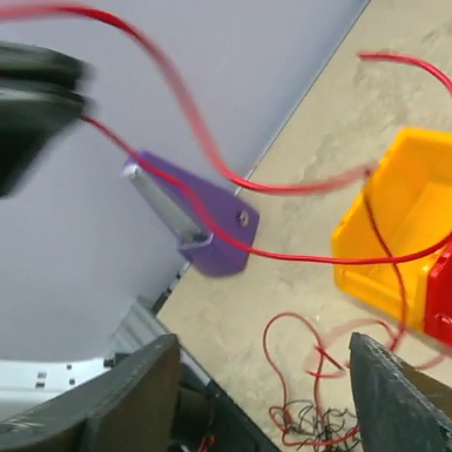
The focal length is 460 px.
the yellow bin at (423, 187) forward separation from the gripper tips along the tool axis: 34.1 cm
lateral correction for the yellow bin: right
